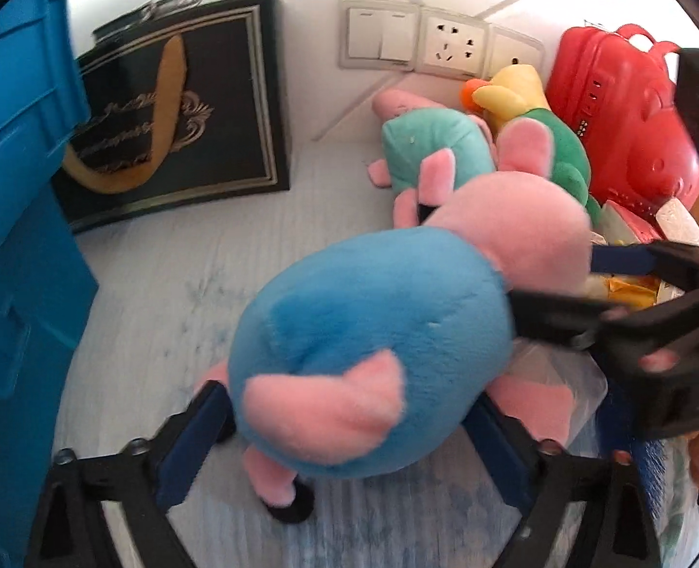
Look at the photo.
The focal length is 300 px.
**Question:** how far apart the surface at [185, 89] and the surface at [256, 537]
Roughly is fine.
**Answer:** The surface at [256, 537] lies at a distance from the surface at [185, 89] of about 28 centimeters.

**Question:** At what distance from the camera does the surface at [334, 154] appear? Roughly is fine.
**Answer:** Judging by eye, the surface at [334, 154] is 31 centimeters from the camera.

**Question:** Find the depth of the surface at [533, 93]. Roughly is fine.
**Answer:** The camera sees the surface at [533, 93] at a depth of 22 centimeters.

